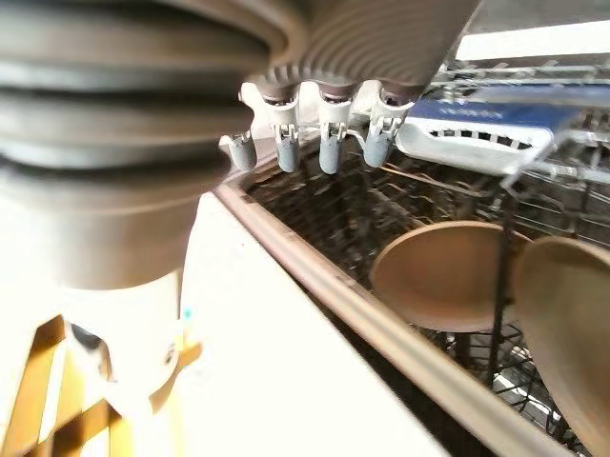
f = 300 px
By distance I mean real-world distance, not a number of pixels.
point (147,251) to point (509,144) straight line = 0.385 metres.
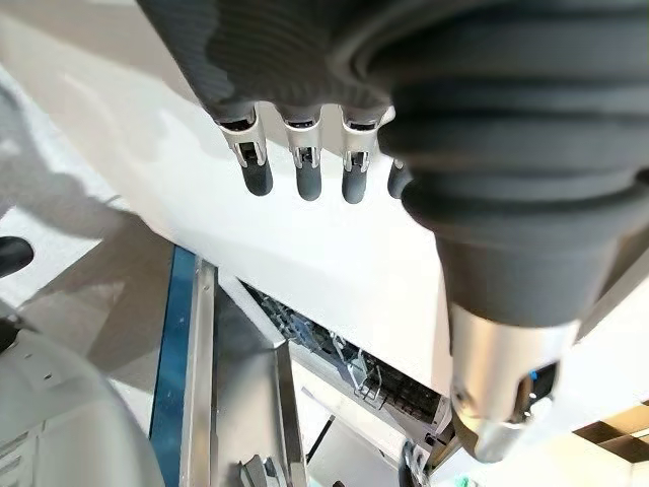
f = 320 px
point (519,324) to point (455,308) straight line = 0.016 metres.
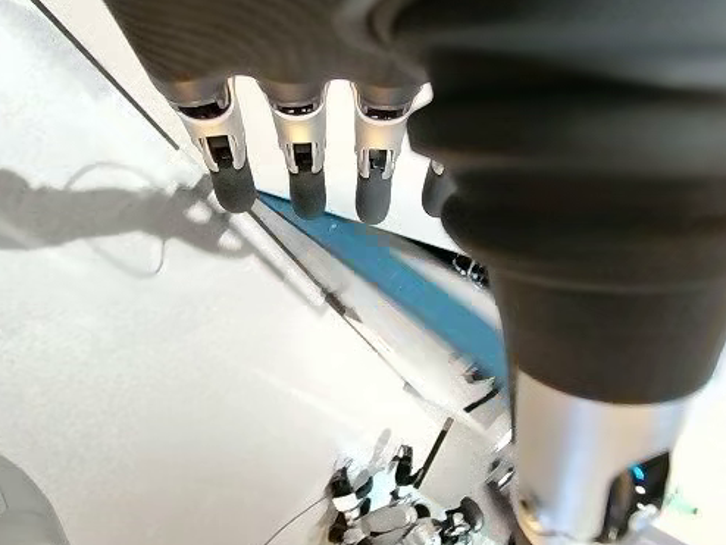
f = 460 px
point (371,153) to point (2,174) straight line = 0.651 metres.
